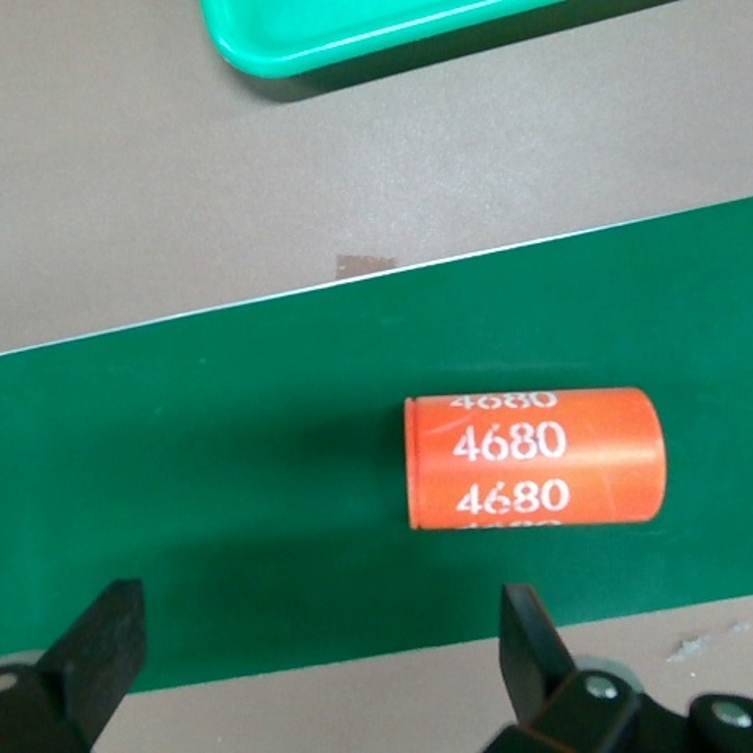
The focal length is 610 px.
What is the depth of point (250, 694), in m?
0.327
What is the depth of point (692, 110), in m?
0.273
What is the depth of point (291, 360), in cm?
22.7
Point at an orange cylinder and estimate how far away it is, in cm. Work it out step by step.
Location: (568, 455)
Opposite edges: (406, 463), (663, 453)
Span in pixels = sqrt((663 - 406)^2 + (463 - 453)^2) = 257 px
True span: about 7.7 cm
Distance from the camera = focal length * true span / span in pixels = 610 * 7.7 / 257 = 18.3 cm
